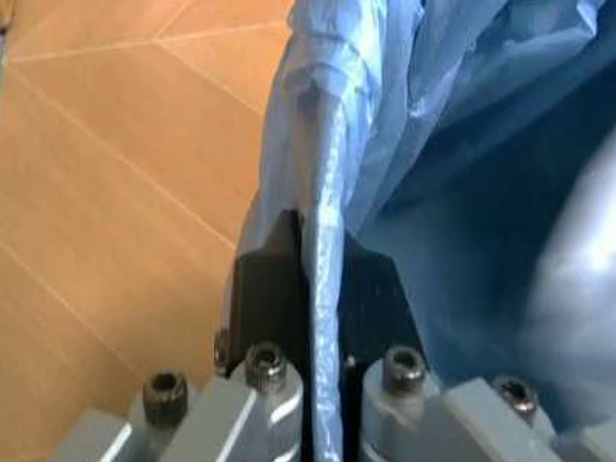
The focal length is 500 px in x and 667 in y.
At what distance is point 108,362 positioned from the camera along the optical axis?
463 mm

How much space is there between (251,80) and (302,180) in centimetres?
53.9

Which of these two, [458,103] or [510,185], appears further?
[510,185]

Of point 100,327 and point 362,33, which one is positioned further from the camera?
point 100,327

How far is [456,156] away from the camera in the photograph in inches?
8.51

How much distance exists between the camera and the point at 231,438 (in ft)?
0.25

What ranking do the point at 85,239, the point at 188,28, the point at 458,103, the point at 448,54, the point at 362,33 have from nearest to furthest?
the point at 362,33
the point at 448,54
the point at 458,103
the point at 85,239
the point at 188,28

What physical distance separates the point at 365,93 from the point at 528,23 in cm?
9.3

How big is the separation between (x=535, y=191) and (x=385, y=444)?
6.61 inches

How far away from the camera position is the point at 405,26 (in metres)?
0.14

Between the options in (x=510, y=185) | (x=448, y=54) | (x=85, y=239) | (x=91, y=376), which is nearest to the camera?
(x=448, y=54)

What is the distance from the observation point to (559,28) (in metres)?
0.17

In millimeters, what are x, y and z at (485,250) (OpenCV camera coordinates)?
(85, 7, 249)

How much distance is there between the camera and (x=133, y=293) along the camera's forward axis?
0.50 meters

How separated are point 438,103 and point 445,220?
0.256 feet

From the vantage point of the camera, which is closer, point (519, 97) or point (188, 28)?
point (519, 97)

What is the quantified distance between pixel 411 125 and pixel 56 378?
409 millimetres

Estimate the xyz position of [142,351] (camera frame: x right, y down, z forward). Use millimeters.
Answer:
(-162, 89, 472)

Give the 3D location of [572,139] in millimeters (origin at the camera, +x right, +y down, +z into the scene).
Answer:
(106, -28, 211)

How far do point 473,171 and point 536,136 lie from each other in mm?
27

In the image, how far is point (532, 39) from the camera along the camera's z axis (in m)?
0.17

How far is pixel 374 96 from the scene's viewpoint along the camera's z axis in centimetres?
11.7

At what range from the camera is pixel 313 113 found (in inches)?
4.40
